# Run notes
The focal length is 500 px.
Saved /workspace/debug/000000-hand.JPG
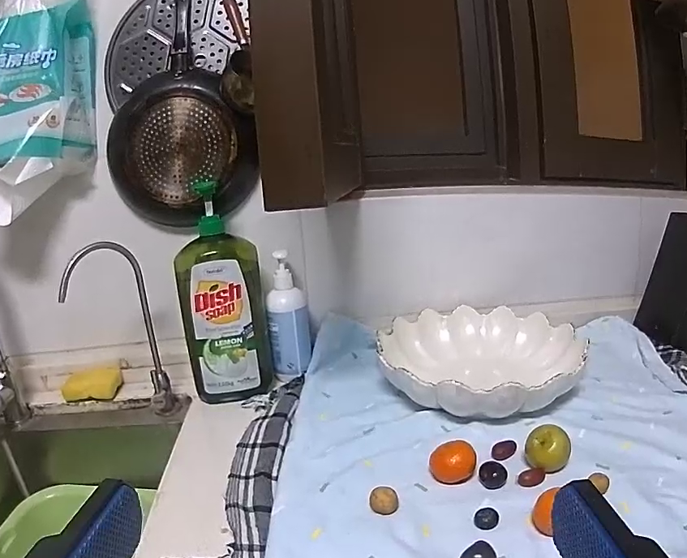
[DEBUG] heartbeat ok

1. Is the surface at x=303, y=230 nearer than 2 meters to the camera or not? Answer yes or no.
yes
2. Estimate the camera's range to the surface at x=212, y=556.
0.366 meters
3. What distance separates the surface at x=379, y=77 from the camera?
0.832 meters
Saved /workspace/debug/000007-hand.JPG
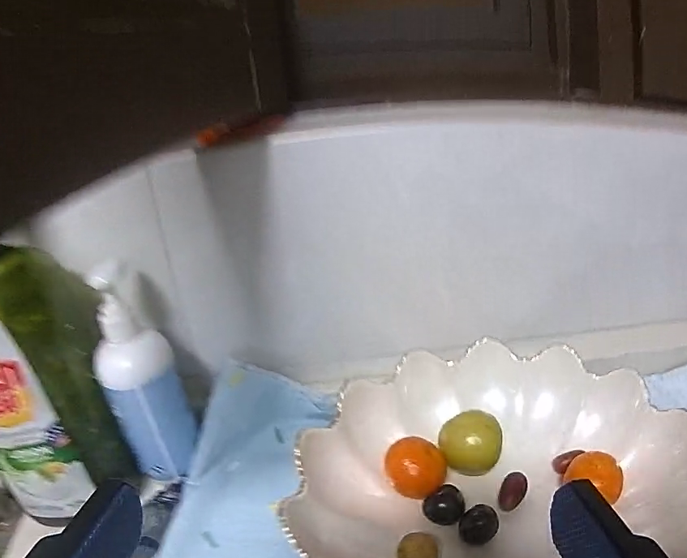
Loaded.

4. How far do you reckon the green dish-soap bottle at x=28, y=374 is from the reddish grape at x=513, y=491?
0.336 meters
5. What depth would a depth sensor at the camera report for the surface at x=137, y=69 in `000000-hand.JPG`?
0.638 meters
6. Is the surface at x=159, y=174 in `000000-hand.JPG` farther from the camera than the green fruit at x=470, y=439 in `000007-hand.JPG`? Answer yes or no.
yes
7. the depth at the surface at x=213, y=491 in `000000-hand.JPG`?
0.461 meters
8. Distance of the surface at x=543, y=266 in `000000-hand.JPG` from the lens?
0.777 meters
